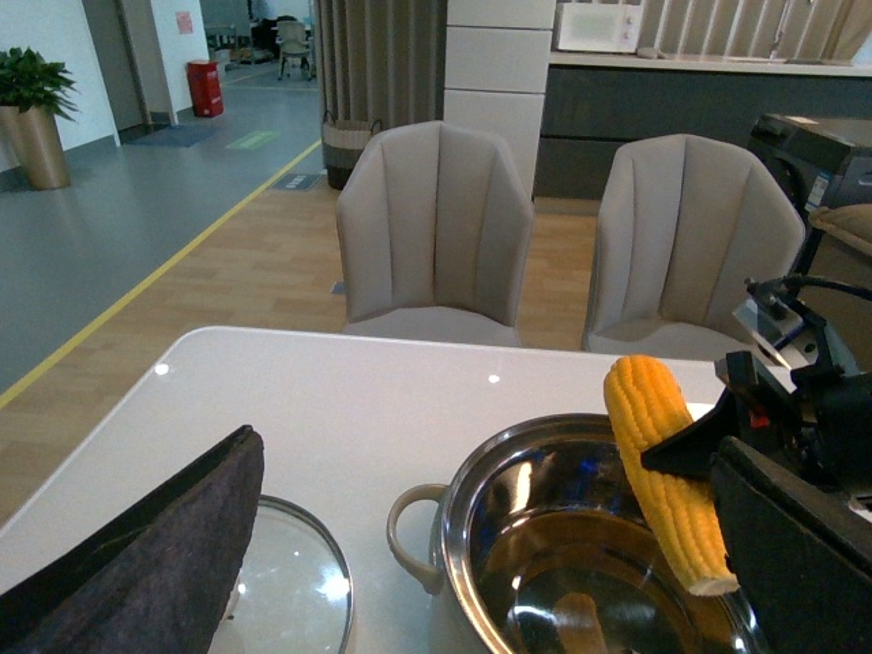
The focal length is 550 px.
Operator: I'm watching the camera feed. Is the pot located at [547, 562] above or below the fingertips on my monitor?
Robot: In the image, the pot located at [547, 562] is below the fingertips.
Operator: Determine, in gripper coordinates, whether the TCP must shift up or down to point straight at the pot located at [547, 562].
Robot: The gripper should go down.
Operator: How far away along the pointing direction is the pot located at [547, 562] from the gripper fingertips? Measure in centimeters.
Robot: The pot located at [547, 562] is 20.4 centimeters ahead.
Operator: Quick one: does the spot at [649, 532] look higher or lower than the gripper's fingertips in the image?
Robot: The spot at [649, 532] is lower in the image.
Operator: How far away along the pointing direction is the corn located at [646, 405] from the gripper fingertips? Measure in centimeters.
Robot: The corn located at [646, 405] is 18.4 centimeters ahead.
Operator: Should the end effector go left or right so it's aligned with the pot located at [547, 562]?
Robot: Right for the pot located at [547, 562].
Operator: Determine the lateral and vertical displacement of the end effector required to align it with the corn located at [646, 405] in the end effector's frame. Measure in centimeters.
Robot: Shift 11.9 centimeters right and 13.1 centimeters down.
